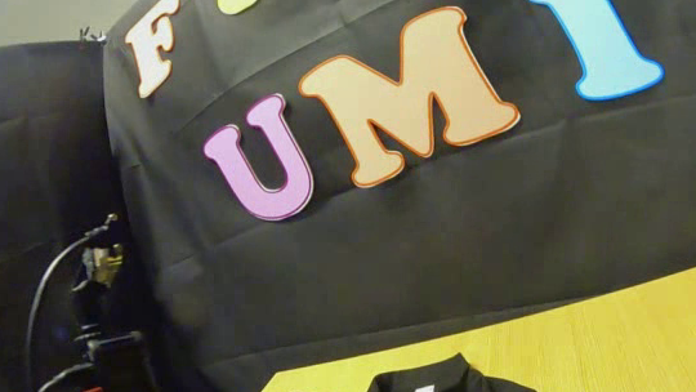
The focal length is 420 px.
So how far is the point at 263,156 from the point at 119,85 (mm)?
Approx. 665 millimeters.
Could you estimate how far the point at 618,81 is from the camera (mm)?
Approx. 601 millimeters.
Estimate the camera's range to the point at 611,258. Answer in mm.
Approx. 636 millimeters.
Need the farther of the point at 580,123 and the point at 137,72 from the camera.
The point at 137,72.
What distance is the point at 263,156 from the camera at (mm)?
Approx. 969 millimeters.
Could you work out the distance between the point at 580,123 and the point at 288,254 (mm)?
Approx. 696 millimeters.
Camera-to-point at 119,85 range (mm)?
Approx. 1170 millimeters.
how about the point at 288,254, is it farther than 700 millimeters from the camera
Yes or no?
Yes.
